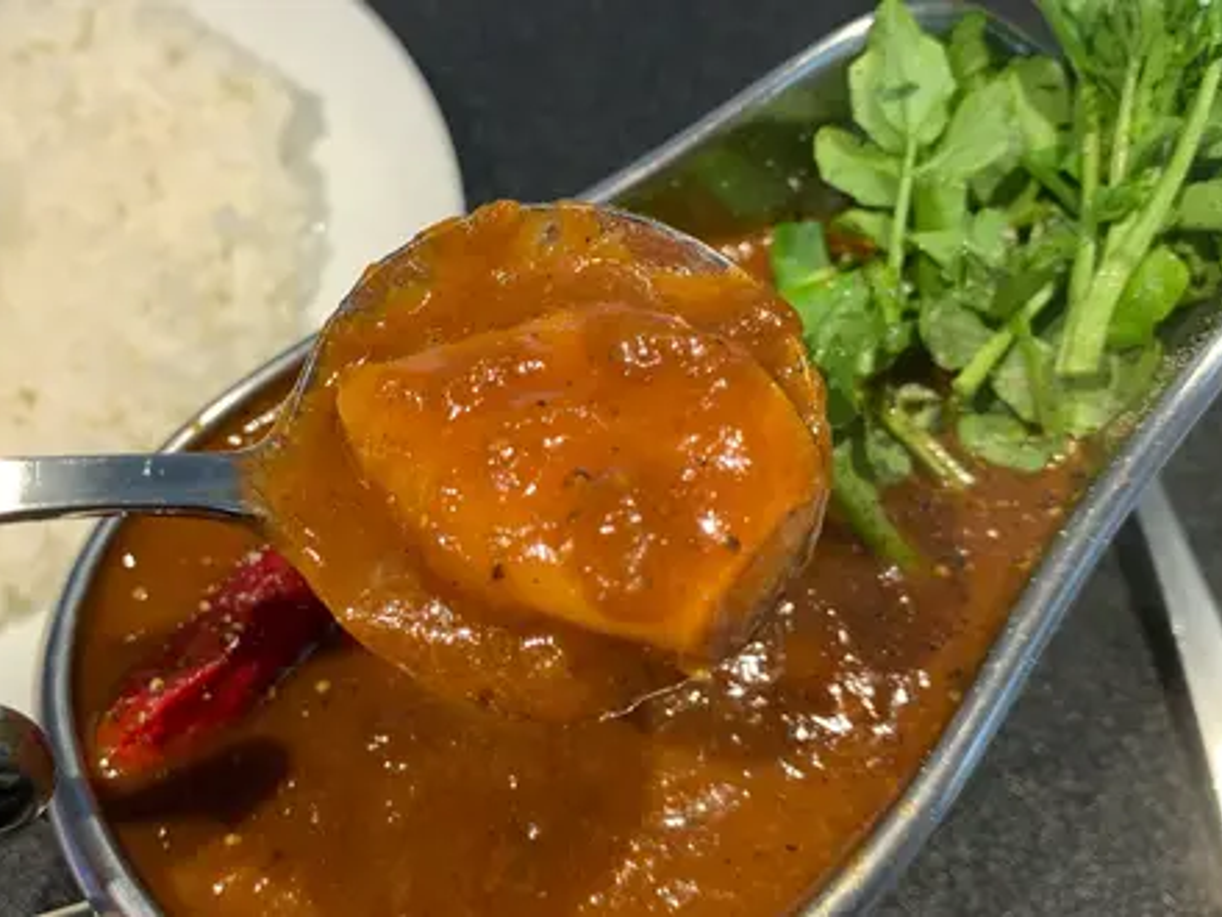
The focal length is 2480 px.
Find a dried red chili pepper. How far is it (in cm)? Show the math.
Location: (209, 671)
Edges: (98, 779), (304, 582)
Span in the image = √((304 − 98)² + (779 − 582)²) = 285 px
True span ≈ 2.9 cm
Depth = focal length × true span / span in the image = 2480 × 2.9 / 285 = 25.2 cm
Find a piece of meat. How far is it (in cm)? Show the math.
Location: (592, 471)
Edges: (337, 409), (815, 521)
Span in the image = √((815 − 337)² + (521 − 409)²) = 491 px
True span ≈ 4.3 cm
Depth = focal length × true span / span in the image = 2480 × 4.3 / 491 = 21.7 cm
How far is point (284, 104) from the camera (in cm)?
35.3
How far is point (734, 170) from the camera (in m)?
0.305
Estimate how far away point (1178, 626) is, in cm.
29.8
